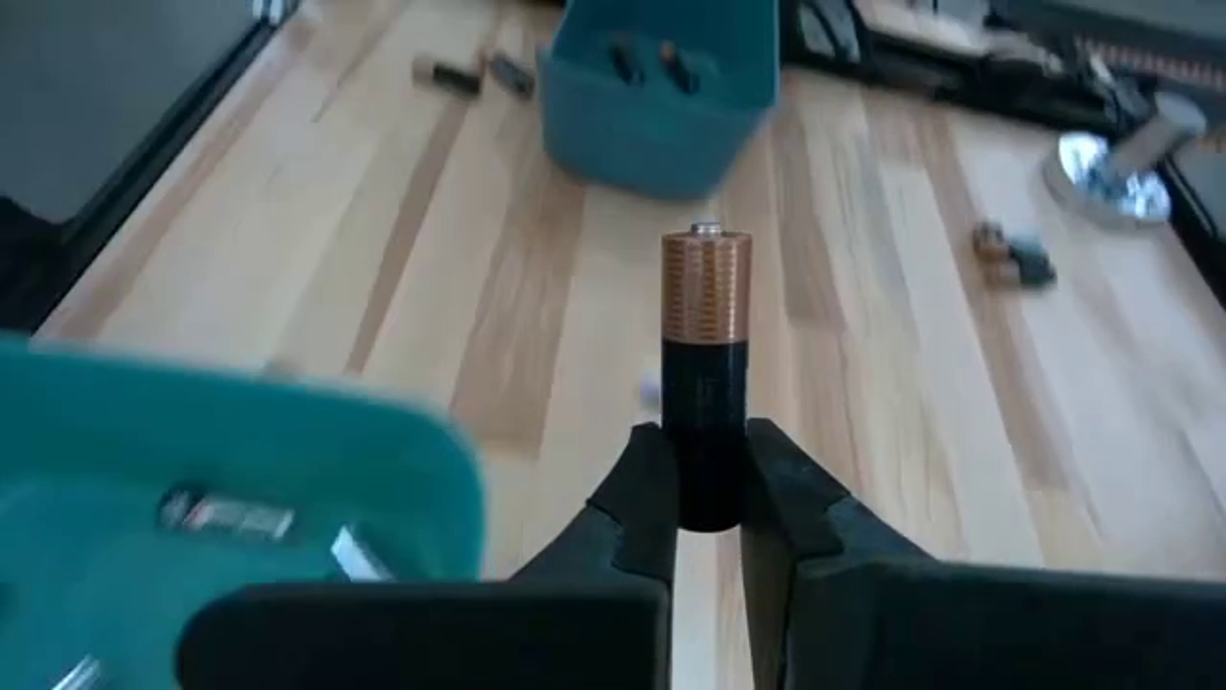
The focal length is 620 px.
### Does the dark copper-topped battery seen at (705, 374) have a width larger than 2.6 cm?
No.

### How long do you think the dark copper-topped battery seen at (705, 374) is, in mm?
It comes to about 45 mm.

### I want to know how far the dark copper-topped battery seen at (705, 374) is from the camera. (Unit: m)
About 0.095 m from the camera.

